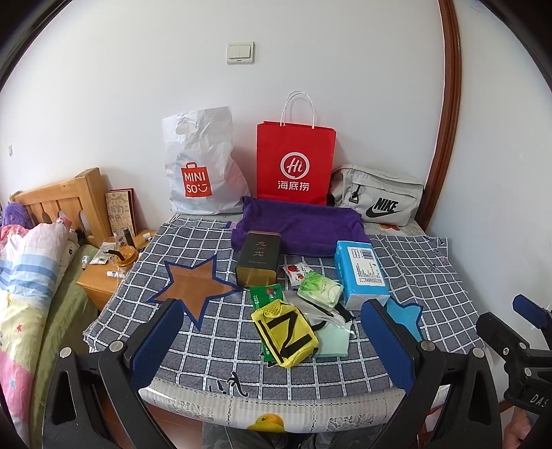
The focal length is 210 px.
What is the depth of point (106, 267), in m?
0.636
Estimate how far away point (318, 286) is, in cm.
38.5
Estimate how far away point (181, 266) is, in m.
0.453
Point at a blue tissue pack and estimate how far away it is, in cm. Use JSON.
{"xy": [361, 269], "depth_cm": 40.4}
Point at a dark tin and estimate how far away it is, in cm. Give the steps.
Position in the image: (259, 256)
Opposite edges: (238, 258), (278, 262)
Apparent size = √((278 - 238)² + (262 - 258)²) = 40 px
Actual size ≈ 7.9 cm
Depth = focal length × actual size / apparent size = 210 × 7.9 / 40 = 41.5 cm
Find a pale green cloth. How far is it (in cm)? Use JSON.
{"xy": [333, 342], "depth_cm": 31.5}
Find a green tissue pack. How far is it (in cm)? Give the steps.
Position in the image: (319, 288)
Opposite edges: (301, 281), (339, 300)
Apparent size = √((339 - 301)² + (300 - 281)²) = 42 px
Actual size ≈ 7.9 cm
Depth = focal length × actual size / apparent size = 210 × 7.9 / 42 = 39.5 cm
